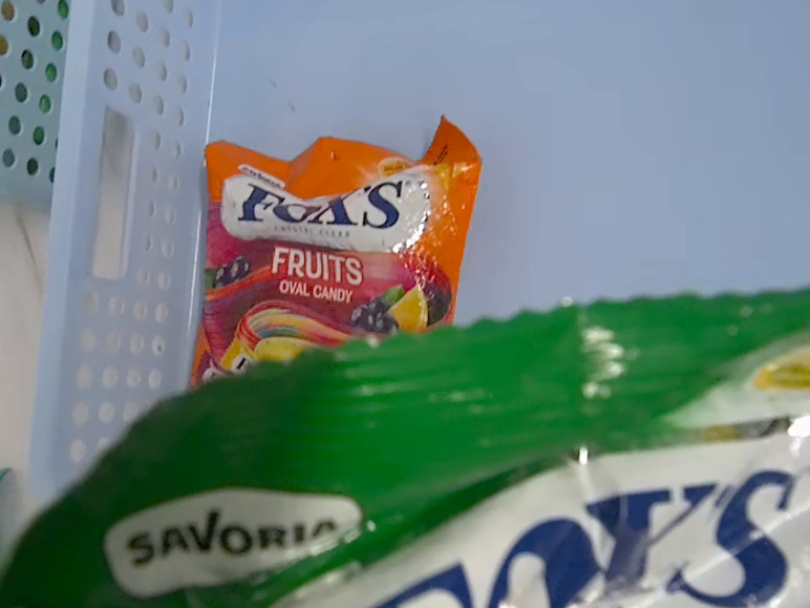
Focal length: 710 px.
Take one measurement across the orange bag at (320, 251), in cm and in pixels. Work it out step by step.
Actual size ≈ 11.5 cm
Edge pixels: (205, 263), (465, 237)
Size in the image = √((465 − 205)² + (263 − 237)²) = 261 px
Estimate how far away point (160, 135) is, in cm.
32.1
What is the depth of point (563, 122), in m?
0.284
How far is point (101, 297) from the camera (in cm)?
30.0
